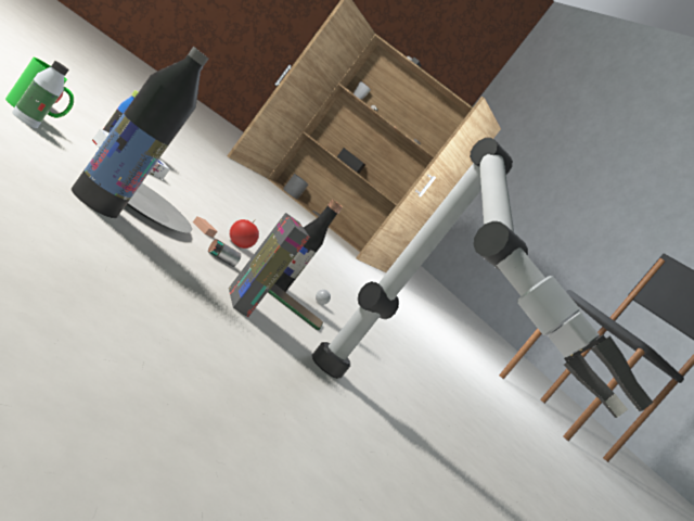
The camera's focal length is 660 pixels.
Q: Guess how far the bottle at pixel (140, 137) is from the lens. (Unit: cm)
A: 106.9
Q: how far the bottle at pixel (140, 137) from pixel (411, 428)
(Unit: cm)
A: 70.6
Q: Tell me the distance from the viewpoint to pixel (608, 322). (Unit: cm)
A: 253.2
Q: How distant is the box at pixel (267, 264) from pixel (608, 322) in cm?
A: 182.2
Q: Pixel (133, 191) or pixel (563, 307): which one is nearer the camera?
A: pixel (563, 307)
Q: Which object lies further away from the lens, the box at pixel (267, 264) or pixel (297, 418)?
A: box at pixel (267, 264)
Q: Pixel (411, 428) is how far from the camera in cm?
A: 123.9
